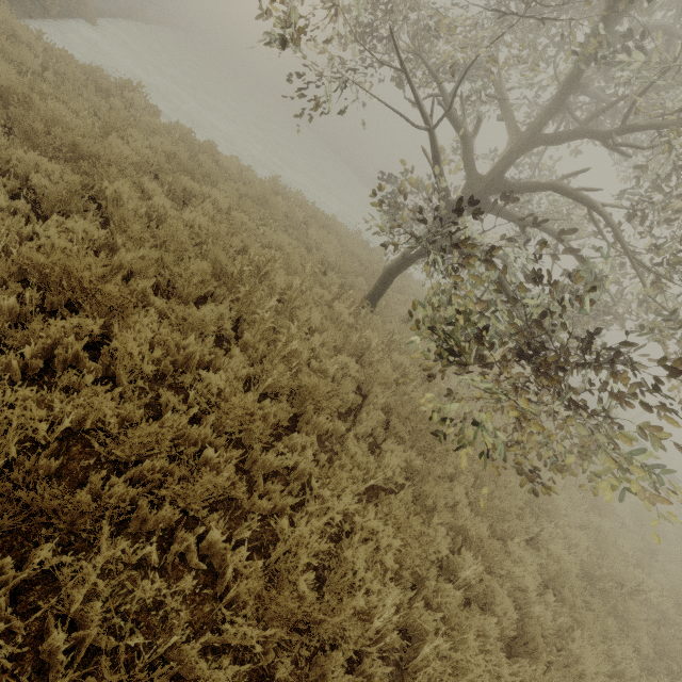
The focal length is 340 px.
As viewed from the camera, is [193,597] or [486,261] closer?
[193,597]

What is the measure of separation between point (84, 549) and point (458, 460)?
5336mm

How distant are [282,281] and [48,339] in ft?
13.8

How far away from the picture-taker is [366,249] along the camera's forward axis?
14.3 metres

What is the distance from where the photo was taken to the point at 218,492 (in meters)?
3.41

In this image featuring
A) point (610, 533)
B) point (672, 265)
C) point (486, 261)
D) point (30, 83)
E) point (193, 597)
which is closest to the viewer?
point (193, 597)

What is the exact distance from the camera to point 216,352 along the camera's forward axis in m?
4.60

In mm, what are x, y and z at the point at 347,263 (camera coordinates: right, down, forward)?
(203, -2260, 9977)

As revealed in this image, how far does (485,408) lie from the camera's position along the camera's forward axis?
422 cm

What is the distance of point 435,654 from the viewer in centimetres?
327

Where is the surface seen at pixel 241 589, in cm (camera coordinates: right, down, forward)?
(-76, 189, 259)

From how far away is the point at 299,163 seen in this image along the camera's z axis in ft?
86.5

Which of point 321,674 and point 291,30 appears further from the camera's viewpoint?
point 291,30

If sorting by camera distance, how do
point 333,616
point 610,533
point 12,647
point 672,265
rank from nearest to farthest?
point 12,647, point 333,616, point 672,265, point 610,533

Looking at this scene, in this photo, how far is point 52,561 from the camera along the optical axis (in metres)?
2.19

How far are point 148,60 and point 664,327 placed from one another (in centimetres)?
2765

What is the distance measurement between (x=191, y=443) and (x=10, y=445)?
1.51 metres

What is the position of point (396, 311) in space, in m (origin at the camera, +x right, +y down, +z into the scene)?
(1.71, -0.90, 10.44)

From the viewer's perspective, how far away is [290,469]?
431cm

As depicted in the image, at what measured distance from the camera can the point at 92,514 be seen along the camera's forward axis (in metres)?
2.54
